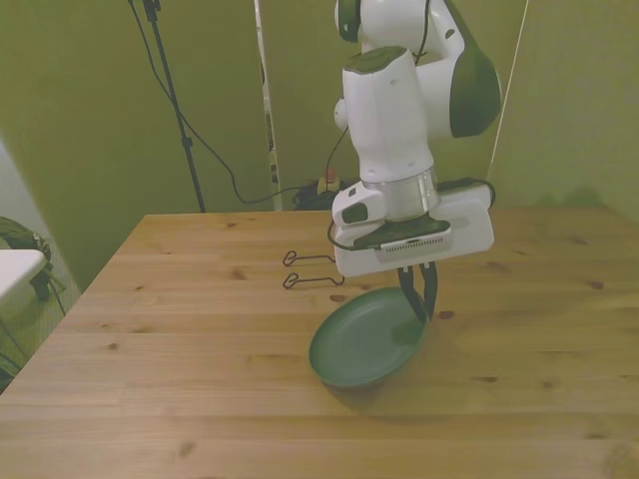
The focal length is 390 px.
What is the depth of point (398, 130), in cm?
39.6
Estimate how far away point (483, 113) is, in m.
0.45
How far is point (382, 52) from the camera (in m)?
0.39
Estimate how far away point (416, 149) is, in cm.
41.4
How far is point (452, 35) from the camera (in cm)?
50.0
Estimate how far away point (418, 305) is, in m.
0.53
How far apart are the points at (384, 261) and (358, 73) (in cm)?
22.5
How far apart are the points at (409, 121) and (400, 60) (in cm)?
5.9
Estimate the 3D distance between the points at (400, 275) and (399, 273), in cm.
0.3
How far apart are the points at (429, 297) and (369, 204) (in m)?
0.17
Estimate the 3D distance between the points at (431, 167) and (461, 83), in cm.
10.2
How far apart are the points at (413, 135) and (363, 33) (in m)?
0.32
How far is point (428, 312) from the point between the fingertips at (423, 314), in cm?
1.7
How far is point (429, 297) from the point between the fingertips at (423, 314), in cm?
3.8
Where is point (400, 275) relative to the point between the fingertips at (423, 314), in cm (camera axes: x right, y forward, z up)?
-4.0, -3.7, 5.8
